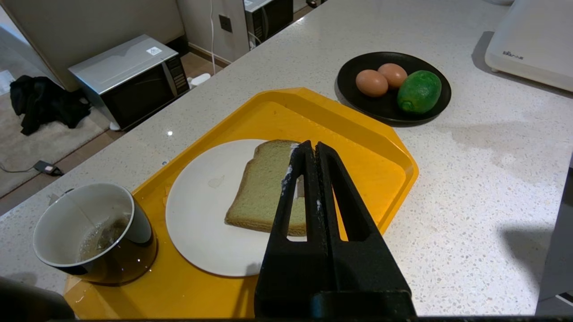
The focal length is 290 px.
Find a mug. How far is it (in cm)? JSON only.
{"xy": [94, 232], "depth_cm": 32.9}
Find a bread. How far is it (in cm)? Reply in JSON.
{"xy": [264, 188], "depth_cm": 38.6}
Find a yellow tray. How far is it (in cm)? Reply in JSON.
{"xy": [372, 147], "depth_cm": 45.8}
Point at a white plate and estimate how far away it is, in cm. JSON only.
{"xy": [202, 210], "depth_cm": 38.5}
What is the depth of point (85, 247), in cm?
32.0
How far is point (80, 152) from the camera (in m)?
1.582
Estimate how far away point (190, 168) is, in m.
0.417
